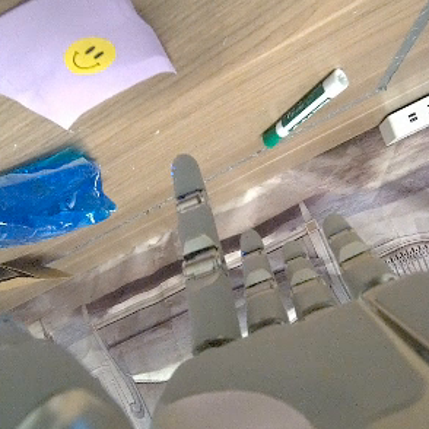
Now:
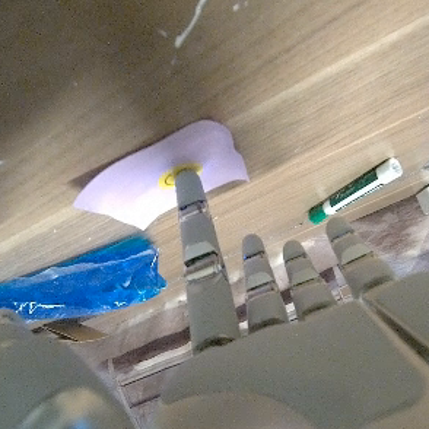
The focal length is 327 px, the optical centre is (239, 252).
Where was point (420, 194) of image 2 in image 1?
[383, 125]
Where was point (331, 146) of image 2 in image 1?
[264, 43]
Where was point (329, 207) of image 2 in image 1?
[281, 128]
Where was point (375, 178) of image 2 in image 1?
[322, 92]
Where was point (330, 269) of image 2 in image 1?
[296, 206]
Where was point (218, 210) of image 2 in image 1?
[157, 122]
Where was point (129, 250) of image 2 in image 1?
[64, 161]
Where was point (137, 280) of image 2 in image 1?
[83, 201]
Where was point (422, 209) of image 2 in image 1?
[384, 140]
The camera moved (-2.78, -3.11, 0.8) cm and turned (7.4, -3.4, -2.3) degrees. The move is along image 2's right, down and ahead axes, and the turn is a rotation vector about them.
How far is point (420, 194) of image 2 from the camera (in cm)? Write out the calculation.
Match in image 1: (383, 125)
Lens distortion: small, but non-square pixels can throw off triangulation
Depth by eye ≈ 64.9 cm
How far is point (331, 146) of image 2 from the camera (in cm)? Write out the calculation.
Match in image 1: (264, 43)
Lens distortion: small, but non-square pixels can throw off triangulation
Depth by eye ≈ 21.7 cm
